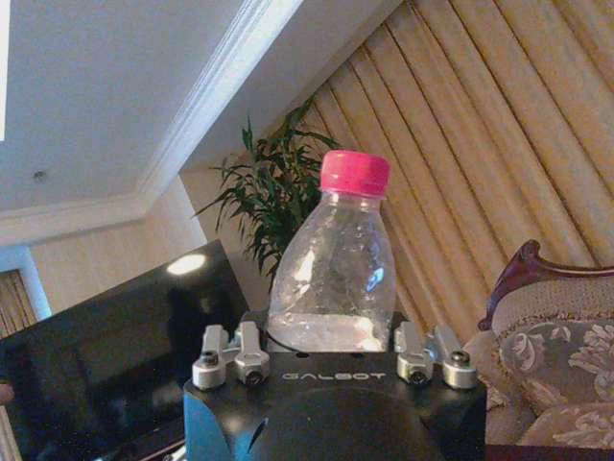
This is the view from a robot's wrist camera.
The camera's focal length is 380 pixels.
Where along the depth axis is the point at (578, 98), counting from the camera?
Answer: 1.69 m
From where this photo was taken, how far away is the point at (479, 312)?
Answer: 2.24 m
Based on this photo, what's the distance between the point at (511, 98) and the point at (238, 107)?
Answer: 1.52 m
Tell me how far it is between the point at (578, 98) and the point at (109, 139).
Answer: 2.62 m
